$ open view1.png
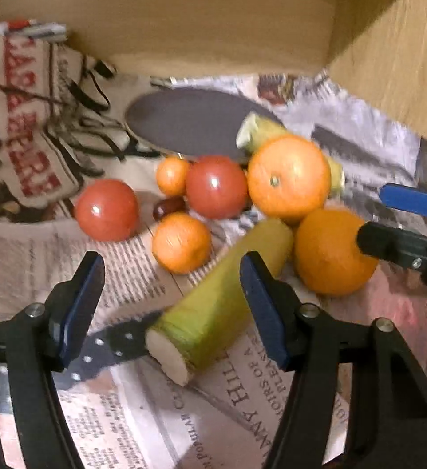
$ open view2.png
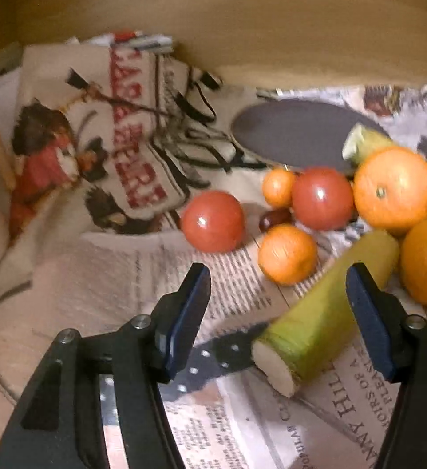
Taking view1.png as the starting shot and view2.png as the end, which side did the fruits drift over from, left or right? Left
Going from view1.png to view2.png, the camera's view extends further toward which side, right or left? Left
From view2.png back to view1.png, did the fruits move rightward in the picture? No
